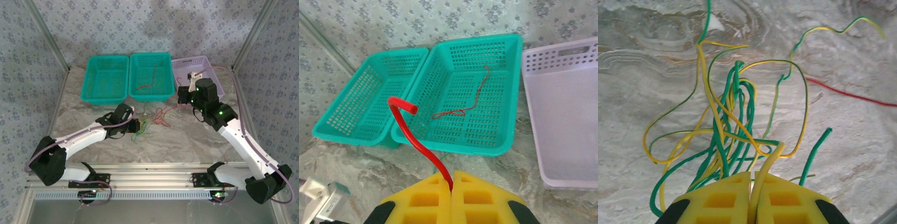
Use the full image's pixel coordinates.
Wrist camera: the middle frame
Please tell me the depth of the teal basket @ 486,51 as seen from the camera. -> Approximately 21.1 in.
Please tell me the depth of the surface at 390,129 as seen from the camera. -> Approximately 16.7 in.
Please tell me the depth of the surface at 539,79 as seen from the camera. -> Approximately 19.6 in.
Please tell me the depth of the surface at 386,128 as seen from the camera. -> Approximately 16.5 in.
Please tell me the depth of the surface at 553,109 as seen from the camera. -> Approximately 17.0 in.
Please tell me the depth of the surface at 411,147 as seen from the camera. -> Approximately 19.6 in.
